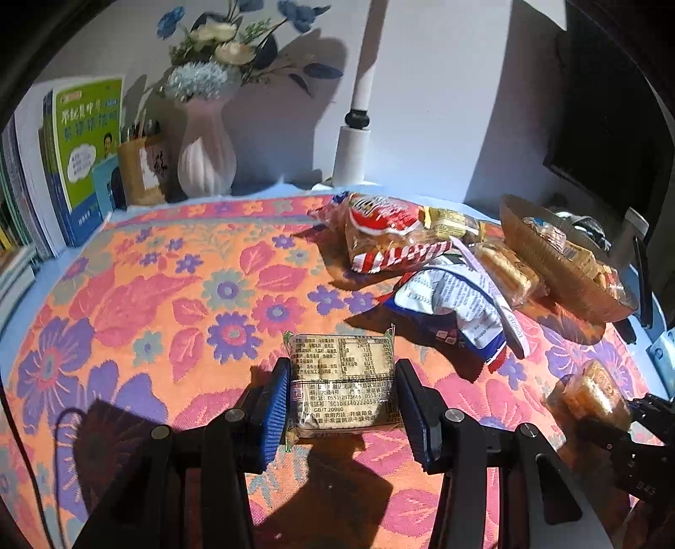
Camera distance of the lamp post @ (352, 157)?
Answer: 343mm.
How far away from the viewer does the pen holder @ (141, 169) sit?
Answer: 279mm.
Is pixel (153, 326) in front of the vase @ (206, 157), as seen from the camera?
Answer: Yep.
